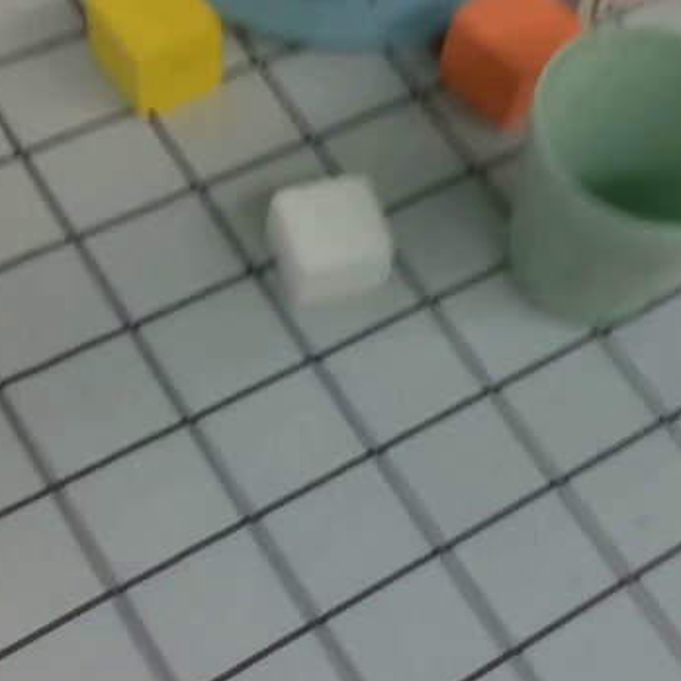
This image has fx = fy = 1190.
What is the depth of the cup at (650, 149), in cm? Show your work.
Actual span ≈ 9.6 cm
Edges: (620, 314), (672, 34)
Span in pixels = sqrt((672 - 620)^2 + (314 - 34)^2) = 285 px
Depth = focal length * actual span / span in pixels = 1190 * 9.6 / 285 = 40.1 cm
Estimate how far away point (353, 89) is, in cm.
47.5
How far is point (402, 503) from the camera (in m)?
0.398
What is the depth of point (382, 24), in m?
0.490
